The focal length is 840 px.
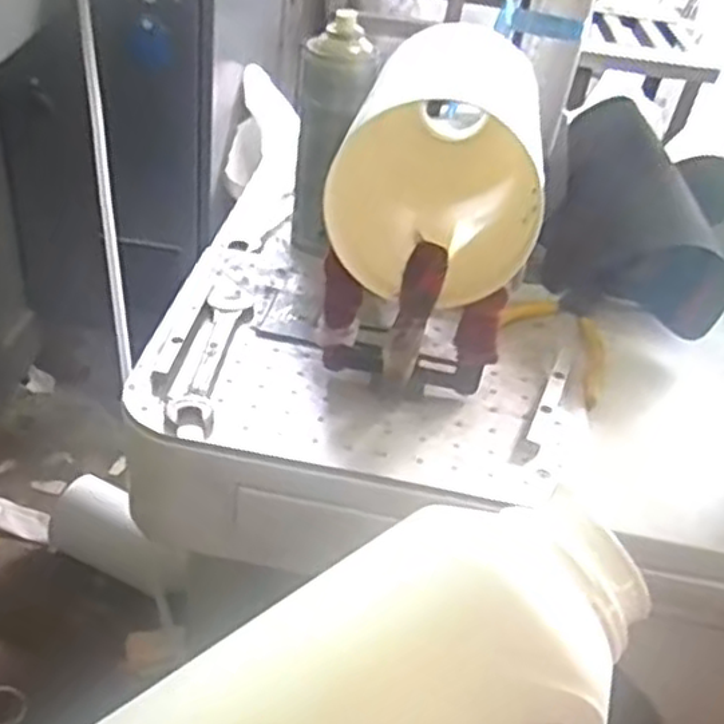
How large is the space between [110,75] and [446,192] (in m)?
0.798

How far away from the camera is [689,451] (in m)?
0.658

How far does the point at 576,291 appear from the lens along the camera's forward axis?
0.823 m

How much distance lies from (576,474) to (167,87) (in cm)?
99.7

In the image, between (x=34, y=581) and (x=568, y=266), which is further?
(x=34, y=581)

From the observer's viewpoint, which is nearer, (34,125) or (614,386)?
(614,386)

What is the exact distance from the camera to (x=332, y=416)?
616 millimetres

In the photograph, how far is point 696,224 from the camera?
78.2cm

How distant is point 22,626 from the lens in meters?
1.304

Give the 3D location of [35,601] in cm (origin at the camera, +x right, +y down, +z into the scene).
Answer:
(-54.7, 39.9, 134.0)

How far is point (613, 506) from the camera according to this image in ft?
1.935

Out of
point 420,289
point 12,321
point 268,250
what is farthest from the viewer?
point 12,321

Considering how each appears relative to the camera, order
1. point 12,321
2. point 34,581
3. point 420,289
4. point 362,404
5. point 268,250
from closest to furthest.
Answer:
point 420,289 < point 362,404 < point 268,250 < point 34,581 < point 12,321

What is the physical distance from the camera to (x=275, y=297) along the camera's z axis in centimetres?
74.3

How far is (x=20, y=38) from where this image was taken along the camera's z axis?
1103mm

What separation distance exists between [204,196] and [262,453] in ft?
3.128

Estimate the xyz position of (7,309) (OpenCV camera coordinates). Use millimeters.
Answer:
(-652, -94, 1529)

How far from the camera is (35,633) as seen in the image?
1.305 m

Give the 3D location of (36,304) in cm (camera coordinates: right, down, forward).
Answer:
(-66.4, -11.5, 170.2)

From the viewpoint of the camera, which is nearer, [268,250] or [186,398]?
[186,398]

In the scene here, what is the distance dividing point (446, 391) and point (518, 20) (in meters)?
0.329

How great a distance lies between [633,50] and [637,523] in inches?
68.39

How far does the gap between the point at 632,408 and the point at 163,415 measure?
14.79 inches
